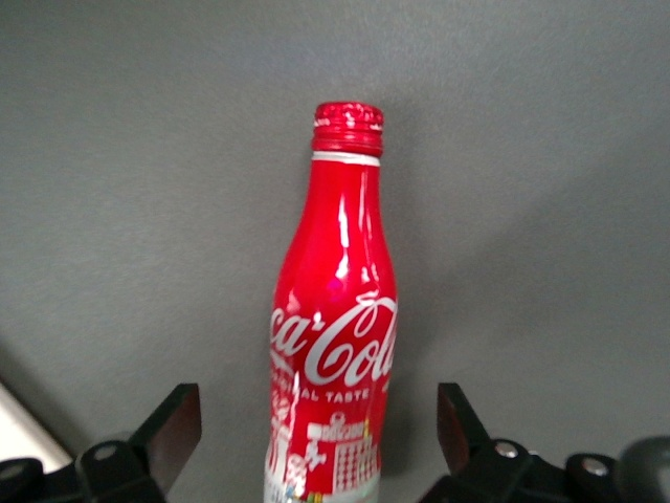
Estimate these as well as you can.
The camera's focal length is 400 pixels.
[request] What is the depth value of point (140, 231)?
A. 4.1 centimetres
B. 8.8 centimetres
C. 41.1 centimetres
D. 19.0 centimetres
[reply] D
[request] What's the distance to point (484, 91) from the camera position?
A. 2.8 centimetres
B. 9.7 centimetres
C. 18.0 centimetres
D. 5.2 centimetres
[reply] C
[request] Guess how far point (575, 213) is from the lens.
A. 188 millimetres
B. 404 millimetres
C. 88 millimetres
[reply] A
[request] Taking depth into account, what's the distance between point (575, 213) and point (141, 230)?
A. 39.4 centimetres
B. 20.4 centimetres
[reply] B
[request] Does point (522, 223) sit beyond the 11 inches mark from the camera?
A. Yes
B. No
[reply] B
